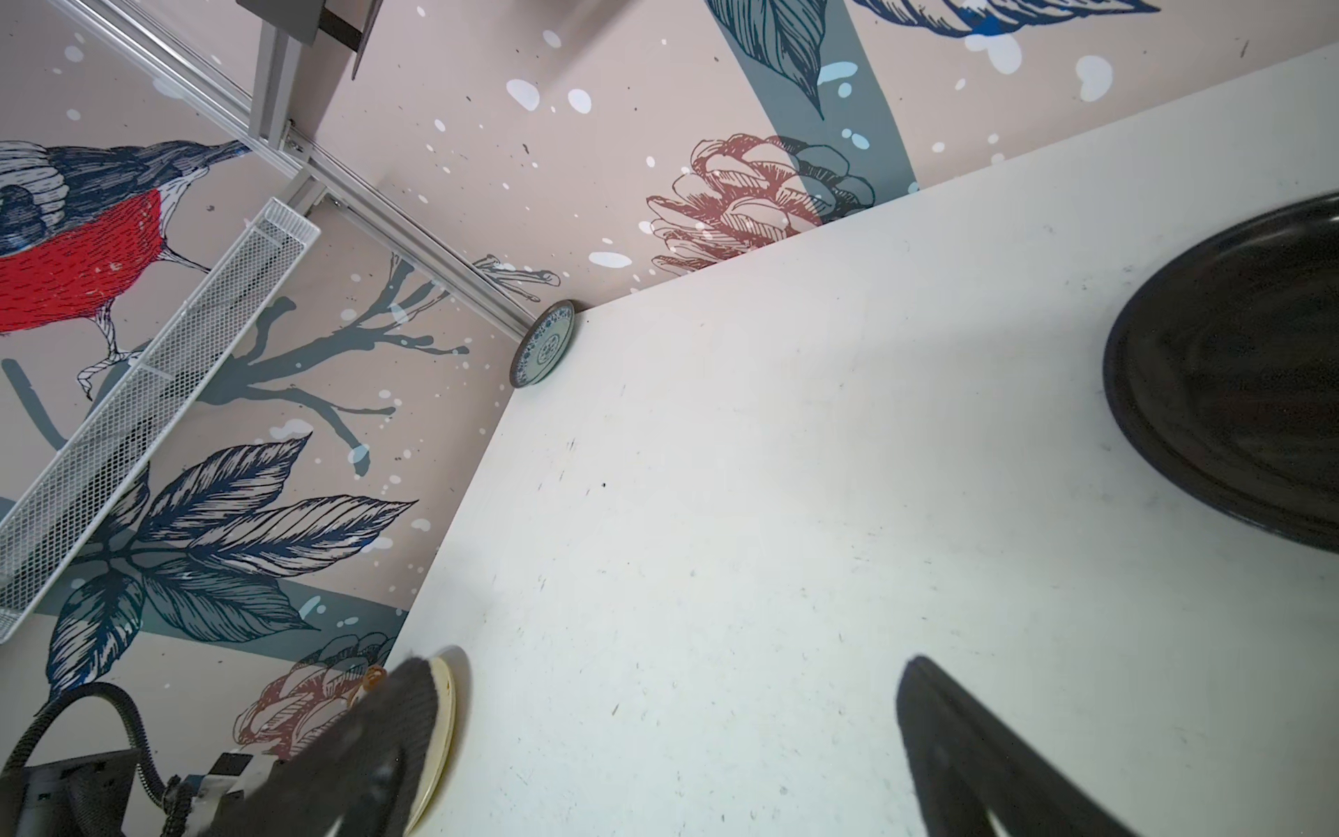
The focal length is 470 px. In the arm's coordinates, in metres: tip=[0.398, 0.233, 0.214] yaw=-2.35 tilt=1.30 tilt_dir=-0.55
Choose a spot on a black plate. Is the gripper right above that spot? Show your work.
Black plate: at (1220, 364)
Spot straight below the gripper: (951, 781)
Gap right in the picture: about 0.169 m
Gap up in the picture: about 0.126 m
Picture right, in the arm's axes = (cos(yaw), sin(yaw)) = (cos(-2.35), sin(-2.35)) = (-0.703, -0.711)
Picture up, in the arm's axes = (-sin(yaw), cos(yaw)) = (0.711, -0.703)
Move = gap right * picture right + gap up * picture up = 0.169 * (-0.703, -0.711) + 0.126 * (0.711, -0.703) = (-0.029, -0.209) m
New position = tip + move = (0.398, 0.233) + (-0.029, -0.209) = (0.369, 0.024) m
Distance to move = sqrt((-0.029)^2 + (-0.209)^2) = 0.211 m
Lined up (within 0.02 m)? 0.211 >= 0.02, so no
